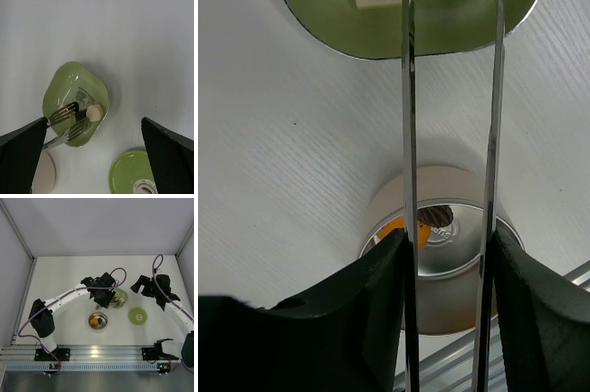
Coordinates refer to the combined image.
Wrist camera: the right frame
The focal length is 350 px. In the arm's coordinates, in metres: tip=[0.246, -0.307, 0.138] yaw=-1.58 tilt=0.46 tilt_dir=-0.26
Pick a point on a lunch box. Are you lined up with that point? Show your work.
Lunch box: at (442, 300)
Going straight down, the gripper lands at: (428, 147)
Error right in the picture ≈ 0.005 m
Error up in the picture ≈ -0.123 m
Picture right, in the arm's axes = (cos(yaw), sin(yaw)) = (cos(-1.58), sin(-1.58)) = (-0.009, -1.000)
Picture up, in the arm's axes = (-sin(yaw), cos(yaw)) = (1.000, -0.009)
Move = error right × picture right + error up × picture up = 0.005 × (-0.009, -1.000) + (-0.123) × (1.000, -0.009) = (-0.123, -0.004) m
Goal = tip + move = (0.246, -0.307) + (-0.123, -0.004) = (0.123, -0.311) m
Distance to move = √((-0.123)² + (-0.004)²) = 0.123 m
Lined up (within 0.02 m)? 0.123 ≥ 0.02, so no
